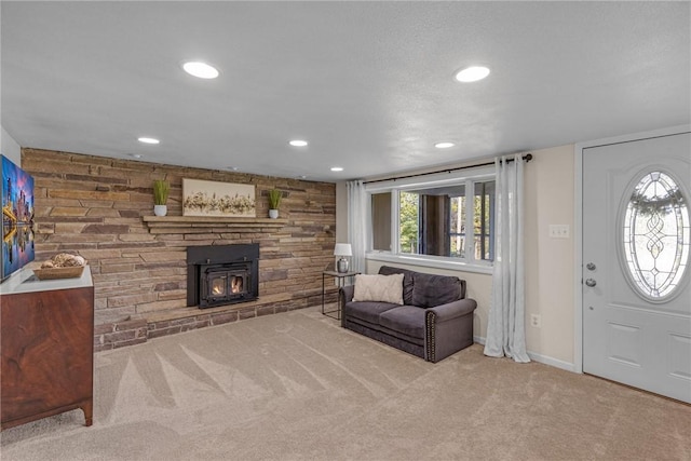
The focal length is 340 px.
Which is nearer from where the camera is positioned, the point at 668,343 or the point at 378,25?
the point at 378,25

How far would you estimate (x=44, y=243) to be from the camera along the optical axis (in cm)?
370

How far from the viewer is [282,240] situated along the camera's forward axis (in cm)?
563

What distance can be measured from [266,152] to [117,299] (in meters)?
2.55

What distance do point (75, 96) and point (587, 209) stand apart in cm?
408

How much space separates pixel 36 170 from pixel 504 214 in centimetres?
500

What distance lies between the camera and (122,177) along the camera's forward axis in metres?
4.16

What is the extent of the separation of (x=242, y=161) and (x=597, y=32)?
3.62m

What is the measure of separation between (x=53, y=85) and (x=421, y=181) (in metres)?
3.94

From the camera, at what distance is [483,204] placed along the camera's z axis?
14.1 feet

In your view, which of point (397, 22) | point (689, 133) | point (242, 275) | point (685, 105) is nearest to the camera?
point (397, 22)

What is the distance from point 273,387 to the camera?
297 cm

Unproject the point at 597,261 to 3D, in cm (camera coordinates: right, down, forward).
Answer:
(232, 29, 316)

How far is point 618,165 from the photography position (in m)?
3.00

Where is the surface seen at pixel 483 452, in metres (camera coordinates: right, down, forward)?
(0.85, 1.37, 2.12)

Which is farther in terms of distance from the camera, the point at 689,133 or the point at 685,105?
the point at 689,133

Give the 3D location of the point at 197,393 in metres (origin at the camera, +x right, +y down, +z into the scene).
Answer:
(-1.23, 1.35, 2.85)

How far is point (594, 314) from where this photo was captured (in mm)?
3197

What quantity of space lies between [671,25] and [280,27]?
146cm

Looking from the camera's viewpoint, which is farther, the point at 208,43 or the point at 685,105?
the point at 685,105

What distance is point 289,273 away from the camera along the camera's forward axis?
5.74 metres

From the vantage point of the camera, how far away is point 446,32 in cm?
133

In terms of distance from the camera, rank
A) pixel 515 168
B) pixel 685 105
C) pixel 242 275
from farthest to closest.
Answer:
pixel 242 275
pixel 515 168
pixel 685 105
